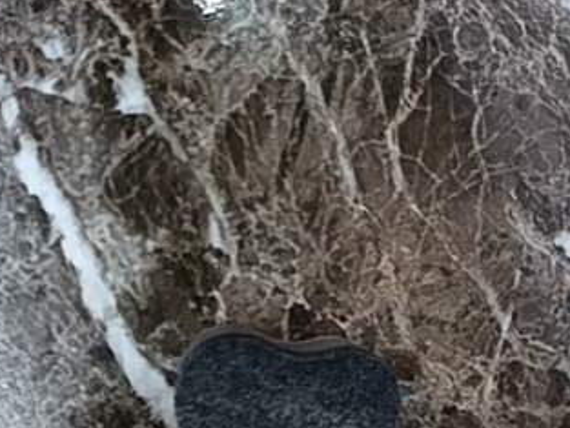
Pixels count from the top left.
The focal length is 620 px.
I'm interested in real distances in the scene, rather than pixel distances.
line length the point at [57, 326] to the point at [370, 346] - 6.2 cm
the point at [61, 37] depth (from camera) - 11.8 cm
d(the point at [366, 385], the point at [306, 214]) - 3.6 cm
